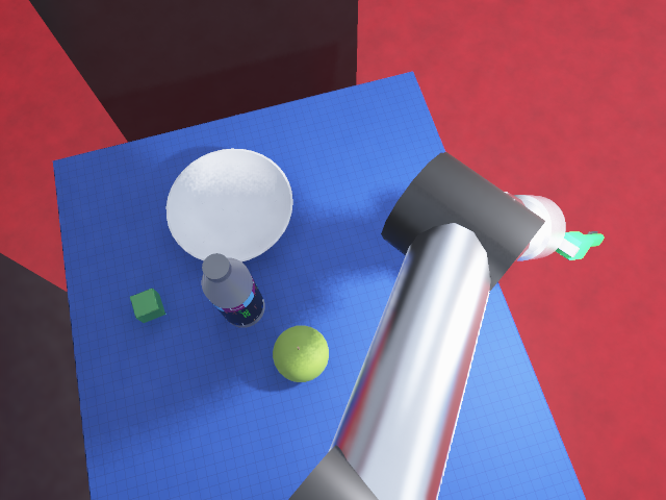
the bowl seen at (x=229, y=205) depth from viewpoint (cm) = 82.1
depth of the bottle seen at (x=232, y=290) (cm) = 63.2
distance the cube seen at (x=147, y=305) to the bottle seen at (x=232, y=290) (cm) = 17.5
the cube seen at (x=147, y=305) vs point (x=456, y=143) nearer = cube seen at (x=147, y=305)
